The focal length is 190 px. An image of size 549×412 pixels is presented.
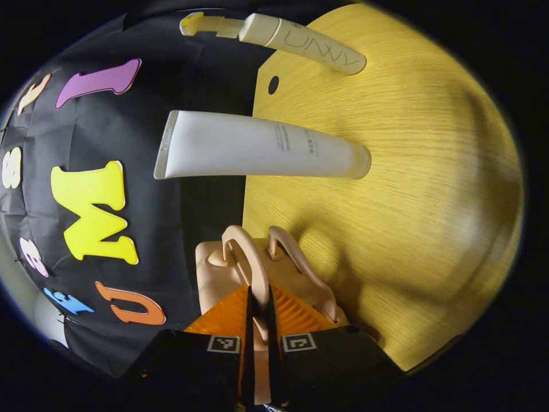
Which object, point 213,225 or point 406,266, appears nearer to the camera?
point 406,266

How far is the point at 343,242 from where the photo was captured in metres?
0.201

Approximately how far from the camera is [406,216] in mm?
134

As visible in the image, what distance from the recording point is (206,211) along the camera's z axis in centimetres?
47.4

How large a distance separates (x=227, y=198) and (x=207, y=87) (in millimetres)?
365

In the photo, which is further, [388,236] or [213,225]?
[213,225]

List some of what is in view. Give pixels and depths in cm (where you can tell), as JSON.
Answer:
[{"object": "white tube", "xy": [261, 146]}, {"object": "pink suitcase", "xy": [215, 269]}, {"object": "cream bottle", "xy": [304, 43]}, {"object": "wooden table", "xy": [410, 200], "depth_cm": 13.1}]

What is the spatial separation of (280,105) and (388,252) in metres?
0.345

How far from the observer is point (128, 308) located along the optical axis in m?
0.442

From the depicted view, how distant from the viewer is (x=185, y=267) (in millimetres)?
486

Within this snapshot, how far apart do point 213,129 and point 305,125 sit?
20.5 centimetres

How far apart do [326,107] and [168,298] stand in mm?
748

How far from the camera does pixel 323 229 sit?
0.769 feet

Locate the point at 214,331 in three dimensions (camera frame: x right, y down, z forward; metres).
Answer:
(-0.029, 0.072, 0.068)

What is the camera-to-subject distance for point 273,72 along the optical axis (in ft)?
1.093

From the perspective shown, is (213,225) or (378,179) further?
(213,225)

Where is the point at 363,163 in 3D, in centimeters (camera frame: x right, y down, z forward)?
(8.9, -4.8, 16.2)

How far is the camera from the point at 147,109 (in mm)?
319
